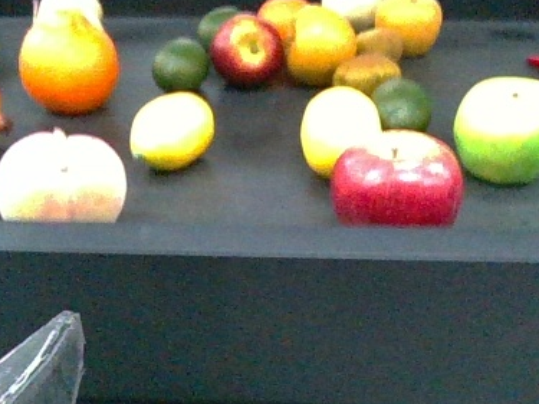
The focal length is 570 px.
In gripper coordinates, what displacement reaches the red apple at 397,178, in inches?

Right by 2.8 in, down by 3.6 in, forward by 9.3 in

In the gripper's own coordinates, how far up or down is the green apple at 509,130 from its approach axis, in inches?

Down by 3.8 in

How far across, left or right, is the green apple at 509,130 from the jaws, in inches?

Right by 6.9 in

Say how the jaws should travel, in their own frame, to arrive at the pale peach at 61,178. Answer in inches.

Left by 5.2 in, down by 3.5 in, forward by 9.2 in

